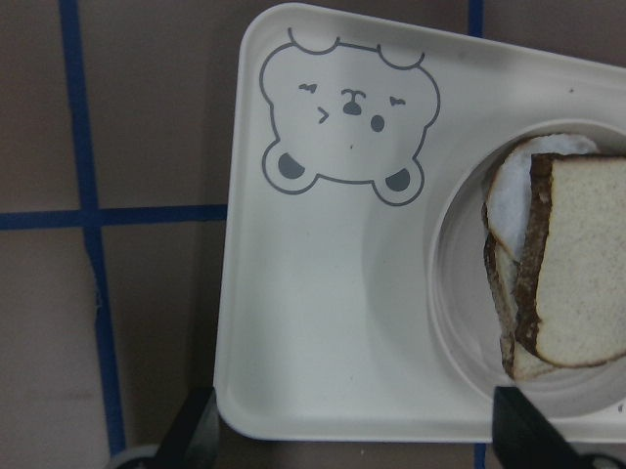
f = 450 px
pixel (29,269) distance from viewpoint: 256 mm
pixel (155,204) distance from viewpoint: 265 mm
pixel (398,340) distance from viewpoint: 301 mm
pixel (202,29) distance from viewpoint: 264 mm
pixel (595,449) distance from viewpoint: 335 mm
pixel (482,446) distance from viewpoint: 321 mm
